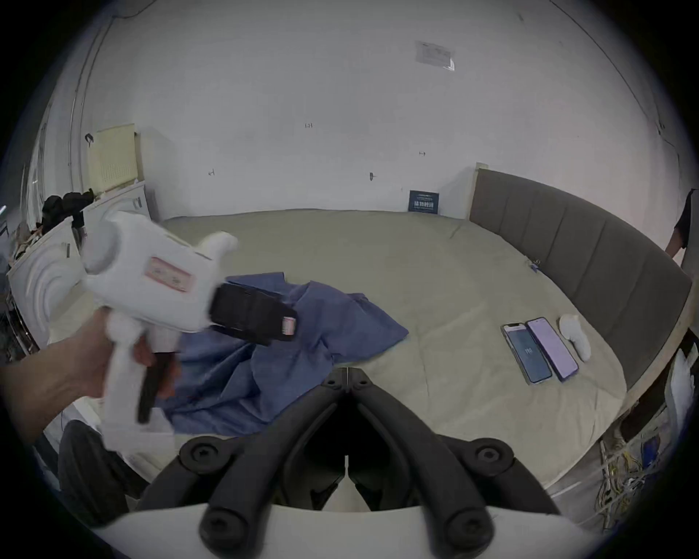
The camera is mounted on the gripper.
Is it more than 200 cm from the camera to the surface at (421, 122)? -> no
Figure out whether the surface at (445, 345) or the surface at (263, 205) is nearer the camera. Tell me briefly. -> the surface at (445, 345)
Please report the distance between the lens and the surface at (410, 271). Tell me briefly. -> Depth: 51.8 cm.
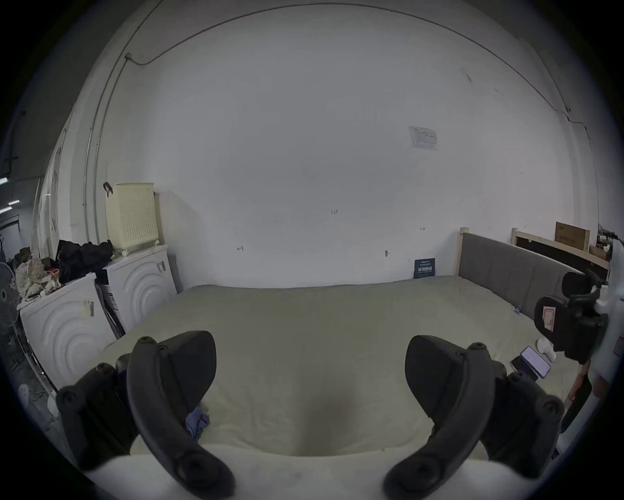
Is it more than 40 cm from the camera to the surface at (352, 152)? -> yes
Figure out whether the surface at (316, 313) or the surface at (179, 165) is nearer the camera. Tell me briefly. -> the surface at (316, 313)
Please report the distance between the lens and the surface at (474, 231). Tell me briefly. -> Depth: 106.1 cm.
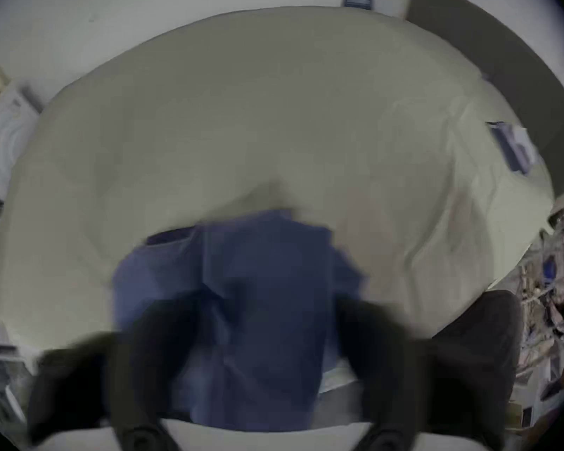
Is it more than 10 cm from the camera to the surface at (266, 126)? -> yes
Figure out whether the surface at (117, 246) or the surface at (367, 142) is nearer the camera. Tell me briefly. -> the surface at (117, 246)
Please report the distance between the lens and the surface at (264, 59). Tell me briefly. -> Depth: 31.9 cm.
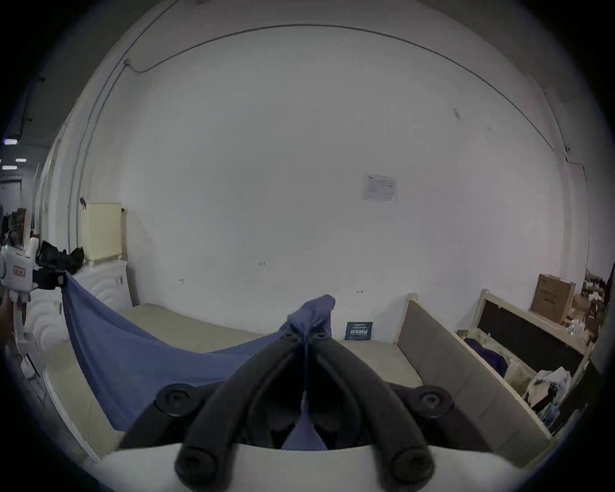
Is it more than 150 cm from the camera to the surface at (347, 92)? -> no
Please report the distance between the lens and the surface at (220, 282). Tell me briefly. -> Depth: 110.2 cm.
